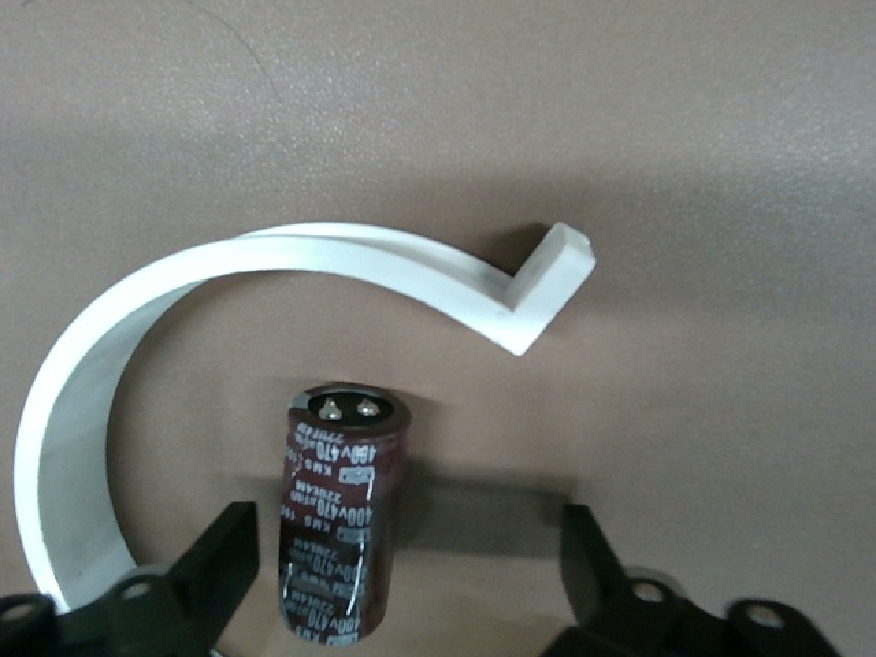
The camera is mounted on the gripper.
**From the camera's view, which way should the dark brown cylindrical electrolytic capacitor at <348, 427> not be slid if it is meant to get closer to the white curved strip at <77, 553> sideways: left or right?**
Right

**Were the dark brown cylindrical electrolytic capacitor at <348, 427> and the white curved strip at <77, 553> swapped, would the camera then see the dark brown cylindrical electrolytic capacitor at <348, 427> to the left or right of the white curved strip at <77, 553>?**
Left

